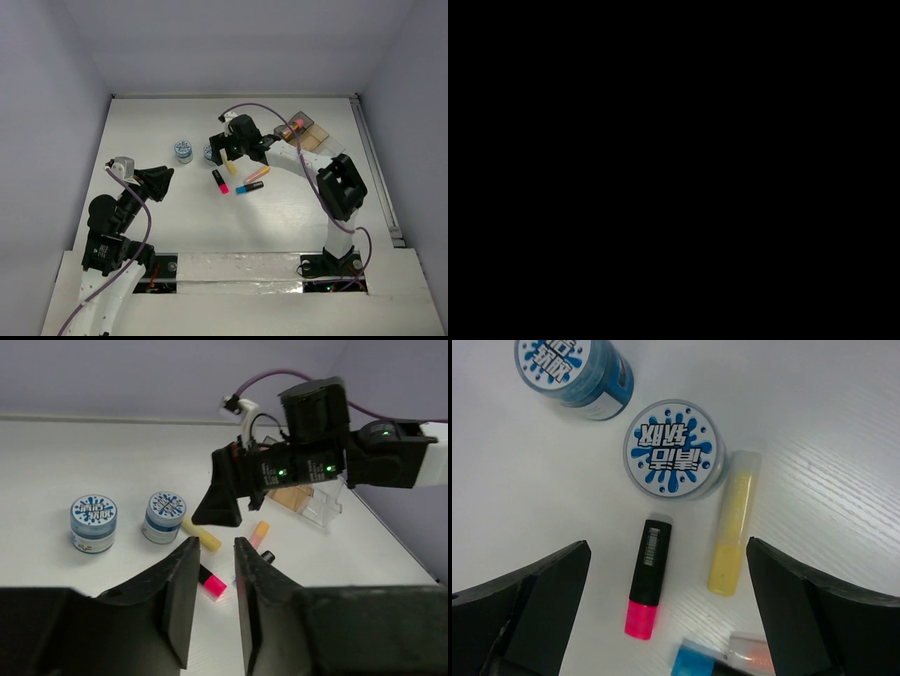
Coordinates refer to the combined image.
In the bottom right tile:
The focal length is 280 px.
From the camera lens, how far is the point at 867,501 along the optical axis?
8.20 inches

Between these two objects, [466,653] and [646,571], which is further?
[646,571]

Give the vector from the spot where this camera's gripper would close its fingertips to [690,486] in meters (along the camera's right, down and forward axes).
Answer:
(0.014, -0.034, 0.021)

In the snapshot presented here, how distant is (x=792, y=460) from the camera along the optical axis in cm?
21.9

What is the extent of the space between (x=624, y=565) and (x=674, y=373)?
176 mm

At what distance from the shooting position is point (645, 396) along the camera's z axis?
24.5 cm

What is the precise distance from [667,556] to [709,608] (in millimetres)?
58

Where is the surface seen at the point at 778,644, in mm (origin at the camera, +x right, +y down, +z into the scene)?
(39, 52, 106)

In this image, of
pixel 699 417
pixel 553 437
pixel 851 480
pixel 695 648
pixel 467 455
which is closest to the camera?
pixel 699 417

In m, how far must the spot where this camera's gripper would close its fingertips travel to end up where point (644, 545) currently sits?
0.094

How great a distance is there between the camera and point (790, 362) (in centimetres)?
21.6

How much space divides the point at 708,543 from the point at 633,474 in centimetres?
9.6

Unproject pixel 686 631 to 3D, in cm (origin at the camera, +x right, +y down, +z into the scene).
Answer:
(0.8, 10.8, 24.6)

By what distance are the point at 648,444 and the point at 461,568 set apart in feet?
0.903

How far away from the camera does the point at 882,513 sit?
0.677ft

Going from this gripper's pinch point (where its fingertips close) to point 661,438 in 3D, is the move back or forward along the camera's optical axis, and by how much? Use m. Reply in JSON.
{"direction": "forward", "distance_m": 0.024}

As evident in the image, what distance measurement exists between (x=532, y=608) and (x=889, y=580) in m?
0.240

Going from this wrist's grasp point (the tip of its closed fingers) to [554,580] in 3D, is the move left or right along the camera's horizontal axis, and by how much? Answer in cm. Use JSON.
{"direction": "left", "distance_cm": 4.3}

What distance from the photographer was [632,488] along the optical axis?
252mm

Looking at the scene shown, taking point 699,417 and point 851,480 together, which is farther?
point 851,480

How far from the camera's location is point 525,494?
0.278m

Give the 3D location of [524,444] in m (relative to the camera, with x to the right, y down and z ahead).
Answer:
(-0.154, -0.066, 0.276)

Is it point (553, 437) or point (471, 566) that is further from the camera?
point (471, 566)

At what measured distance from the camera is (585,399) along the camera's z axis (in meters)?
0.206

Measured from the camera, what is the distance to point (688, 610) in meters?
0.244

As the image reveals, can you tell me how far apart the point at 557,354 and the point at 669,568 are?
0.185 metres

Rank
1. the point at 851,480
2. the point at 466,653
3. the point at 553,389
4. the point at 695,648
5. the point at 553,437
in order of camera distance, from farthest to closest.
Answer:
the point at 553,437 → the point at 695,648 → the point at 851,480 → the point at 553,389 → the point at 466,653
